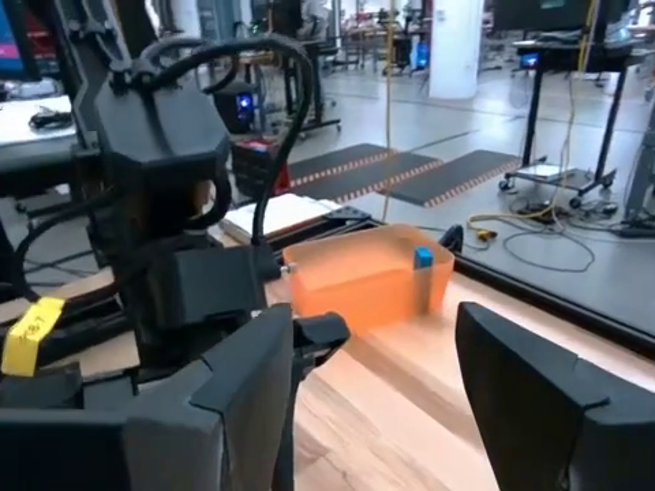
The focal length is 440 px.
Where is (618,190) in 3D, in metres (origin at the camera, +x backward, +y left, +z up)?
(-3.033, -2.021, 0.383)

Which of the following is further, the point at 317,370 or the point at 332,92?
the point at 332,92

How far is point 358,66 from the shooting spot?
597.7 centimetres

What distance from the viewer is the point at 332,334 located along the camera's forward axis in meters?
0.268

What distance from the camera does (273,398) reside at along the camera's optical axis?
3.47 inches

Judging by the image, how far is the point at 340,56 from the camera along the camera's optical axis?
5927 mm

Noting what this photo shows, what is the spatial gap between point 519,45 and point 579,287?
1.746 m

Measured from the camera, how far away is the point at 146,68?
0.221 metres

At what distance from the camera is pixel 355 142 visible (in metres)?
4.548

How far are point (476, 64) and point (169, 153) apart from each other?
5.804 meters

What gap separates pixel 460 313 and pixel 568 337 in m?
0.459

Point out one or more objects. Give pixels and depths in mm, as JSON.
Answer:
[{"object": "yellow tag", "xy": [30, 334], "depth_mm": 192}]

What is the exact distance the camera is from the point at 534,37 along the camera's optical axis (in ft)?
9.605

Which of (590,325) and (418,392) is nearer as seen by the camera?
(418,392)

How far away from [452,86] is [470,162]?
2.105 meters

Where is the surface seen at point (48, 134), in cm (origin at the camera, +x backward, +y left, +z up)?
(-84.2, 53.4, 21.3)

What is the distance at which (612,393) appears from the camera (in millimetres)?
63

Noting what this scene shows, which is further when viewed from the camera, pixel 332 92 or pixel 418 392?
pixel 332 92
